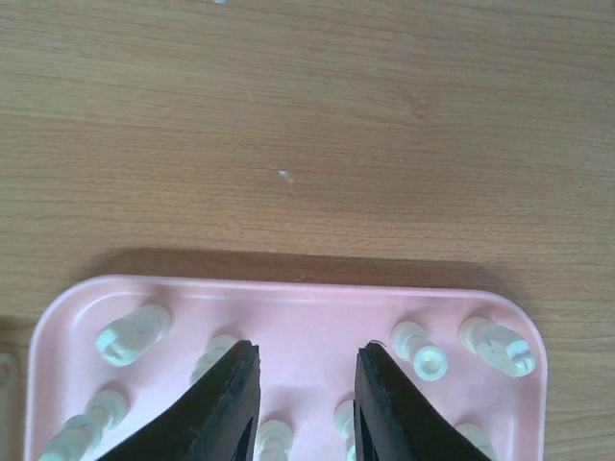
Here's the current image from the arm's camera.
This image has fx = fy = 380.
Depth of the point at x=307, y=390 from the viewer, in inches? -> Around 6.7 in.
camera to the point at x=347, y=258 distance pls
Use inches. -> 6.8 in or so.
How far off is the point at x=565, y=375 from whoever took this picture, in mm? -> The camera is 179 mm from the point at x=565, y=375.
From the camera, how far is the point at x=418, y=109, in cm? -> 17.4 cm from the camera.
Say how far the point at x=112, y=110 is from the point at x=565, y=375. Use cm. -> I get 24.5 cm.
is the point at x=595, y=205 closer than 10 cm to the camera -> no
